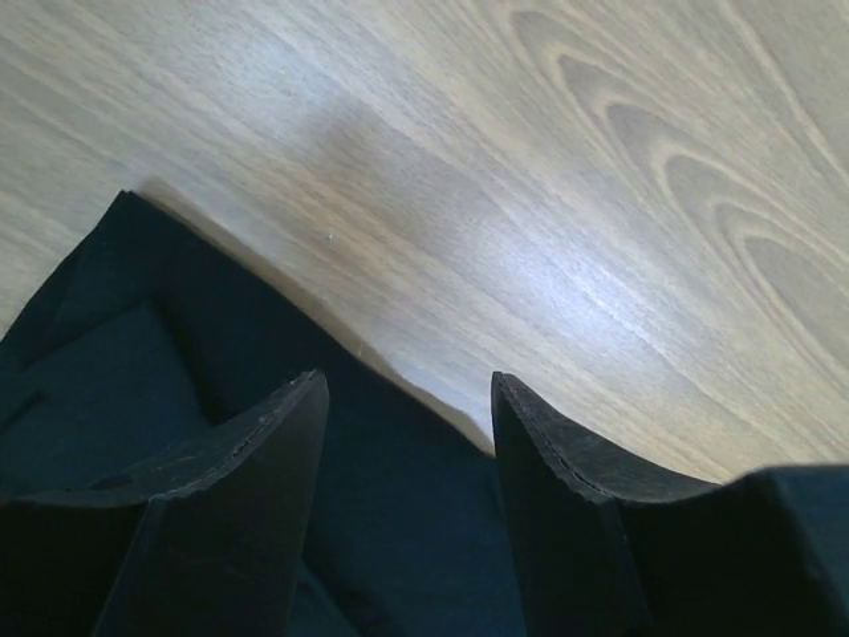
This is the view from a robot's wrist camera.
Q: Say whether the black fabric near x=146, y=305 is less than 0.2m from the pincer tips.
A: yes
